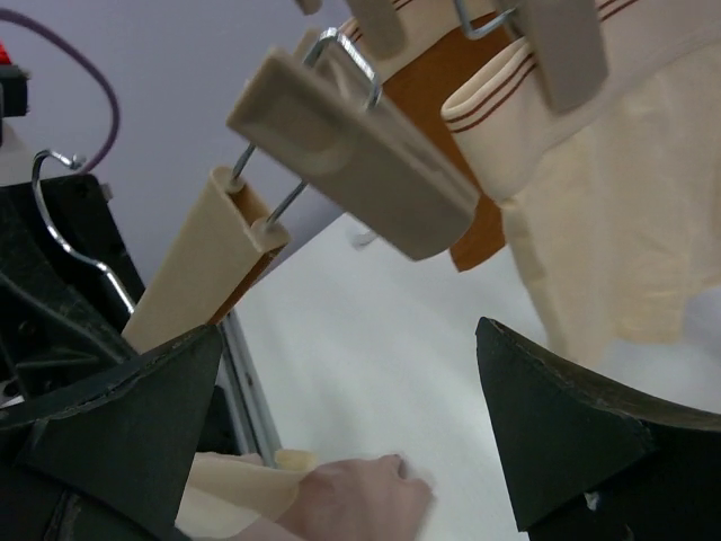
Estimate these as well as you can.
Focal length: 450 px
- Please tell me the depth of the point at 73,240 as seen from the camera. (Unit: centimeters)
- The estimated depth of the point at 73,240 from the camera is 20.0 centimeters.
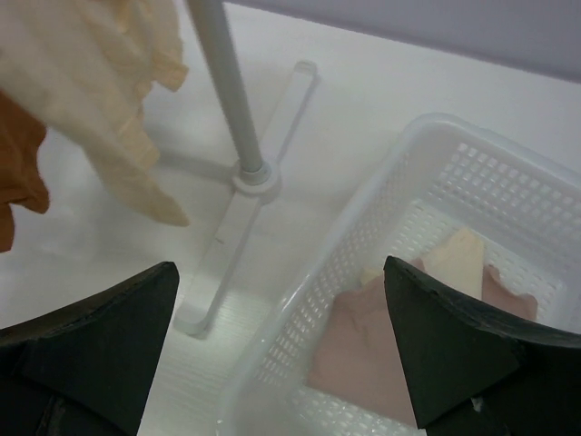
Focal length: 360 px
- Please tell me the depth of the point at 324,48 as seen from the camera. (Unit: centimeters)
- The estimated depth of the point at 324,48 from the camera is 52.0 centimeters.
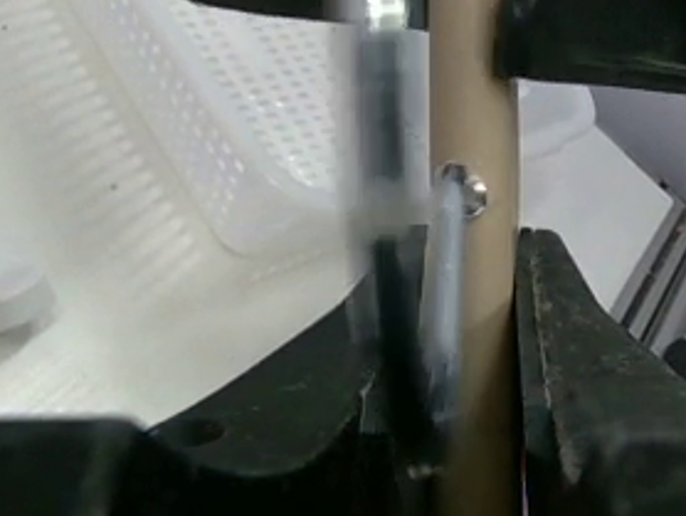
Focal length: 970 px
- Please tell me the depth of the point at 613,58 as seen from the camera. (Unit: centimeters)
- The estimated depth of the point at 613,58 from the camera is 13.4 centimeters.
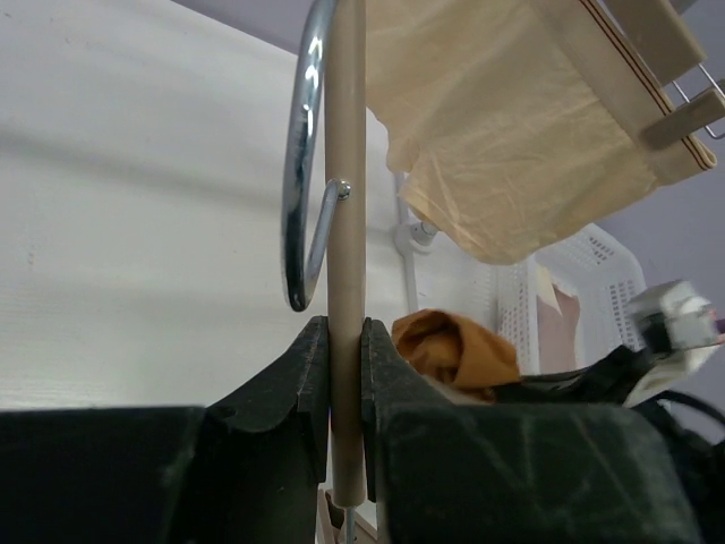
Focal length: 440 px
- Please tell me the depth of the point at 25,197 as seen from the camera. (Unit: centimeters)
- The estimated depth of the point at 25,197 from the camera is 39.8 centimeters.
